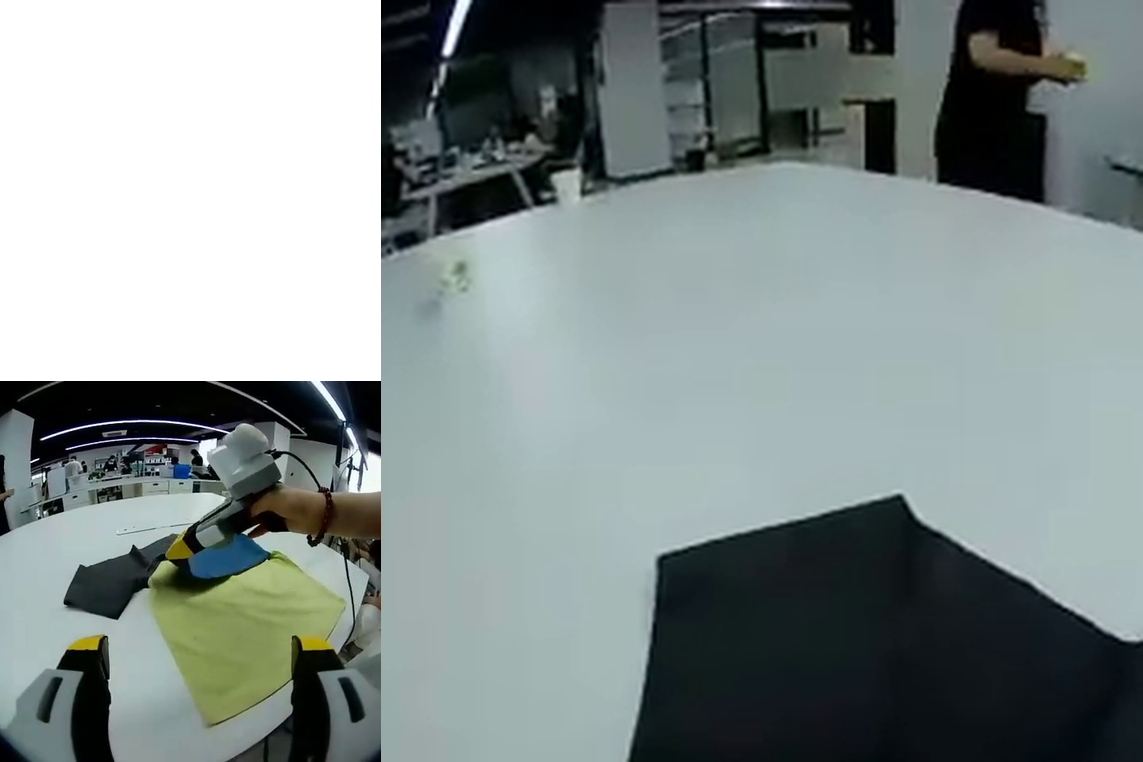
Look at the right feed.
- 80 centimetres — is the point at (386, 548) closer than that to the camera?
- Yes
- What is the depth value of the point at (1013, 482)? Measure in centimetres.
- 34.2 centimetres
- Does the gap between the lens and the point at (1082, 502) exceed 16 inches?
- No
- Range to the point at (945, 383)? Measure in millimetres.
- 456 millimetres
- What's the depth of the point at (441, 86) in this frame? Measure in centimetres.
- 530.2 centimetres
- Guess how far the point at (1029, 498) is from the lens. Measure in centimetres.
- 32.7 centimetres
